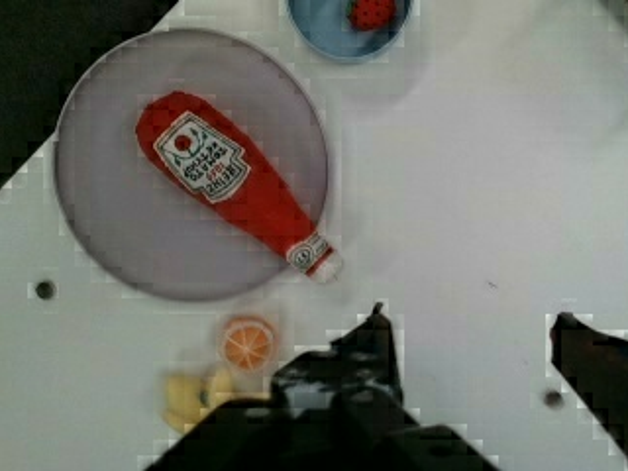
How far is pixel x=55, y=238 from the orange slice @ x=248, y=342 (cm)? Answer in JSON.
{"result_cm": 19.8}
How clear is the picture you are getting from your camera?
The picture is somewhat blurry, with blocky compression marks around the edges of things.
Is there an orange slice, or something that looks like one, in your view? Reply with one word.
Yes
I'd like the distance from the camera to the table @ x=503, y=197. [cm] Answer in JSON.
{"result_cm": 53.7}
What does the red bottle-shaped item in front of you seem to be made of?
It seems to be made of soft fabric, like a plush toy.
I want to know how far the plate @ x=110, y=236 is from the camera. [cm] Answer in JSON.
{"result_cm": 55.3}
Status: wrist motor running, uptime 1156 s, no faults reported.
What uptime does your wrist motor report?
My wrist motor reports an uptime of 1156 s.
